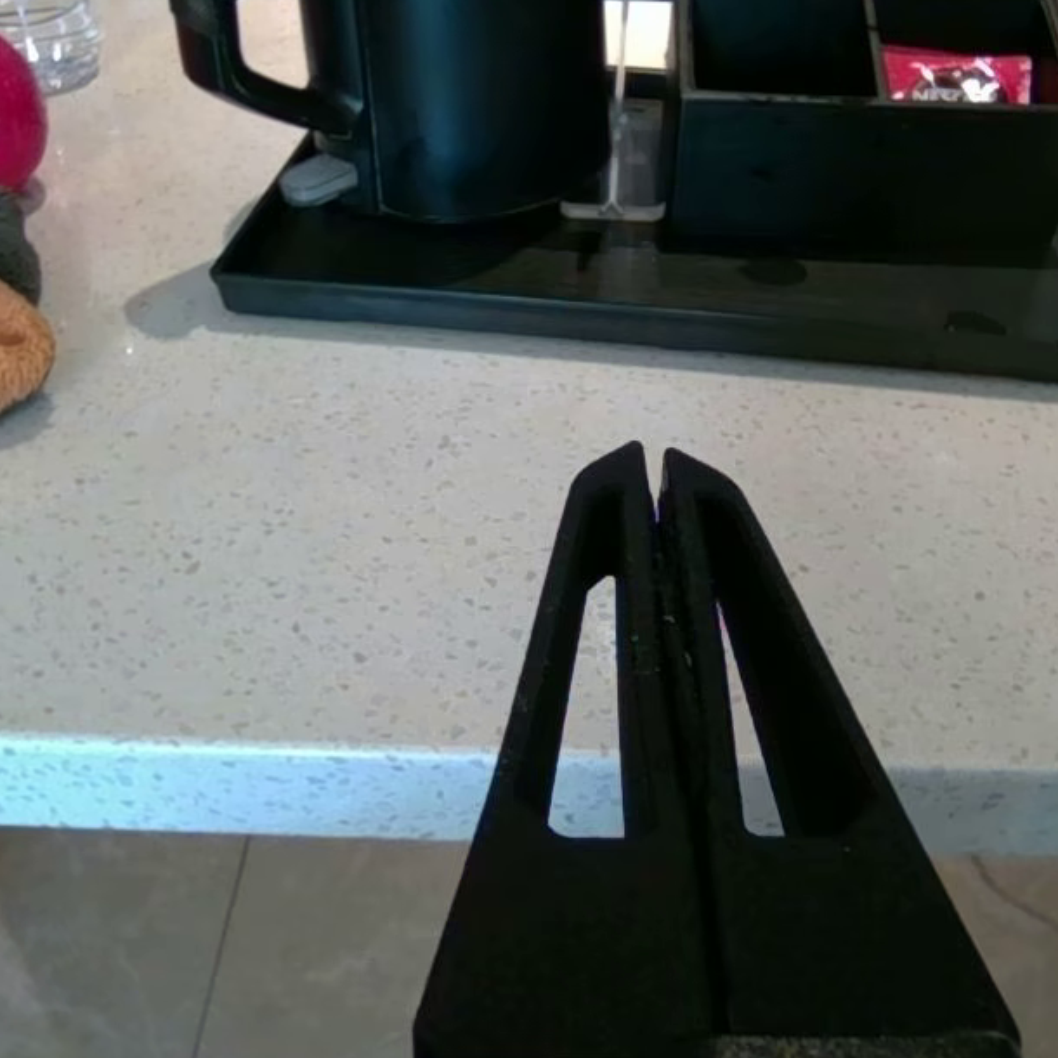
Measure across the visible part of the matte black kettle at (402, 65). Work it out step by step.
Physical span: about 16.6 cm
Endpoints: (184, 65), (604, 65)
Span in the image = 604 - 184 = 420 px
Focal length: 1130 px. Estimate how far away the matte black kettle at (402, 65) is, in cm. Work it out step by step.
Depth = focal length * physical span / span in the image = 1130 * 16.6 / 420 = 44.7 cm
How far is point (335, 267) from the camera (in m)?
0.47
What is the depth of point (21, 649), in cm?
31.3
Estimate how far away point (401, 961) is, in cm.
115.2
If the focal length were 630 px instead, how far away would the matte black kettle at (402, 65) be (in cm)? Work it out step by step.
Depth = focal length * physical span / span in the image = 630 * 16.6 / 420 = 24.9 cm
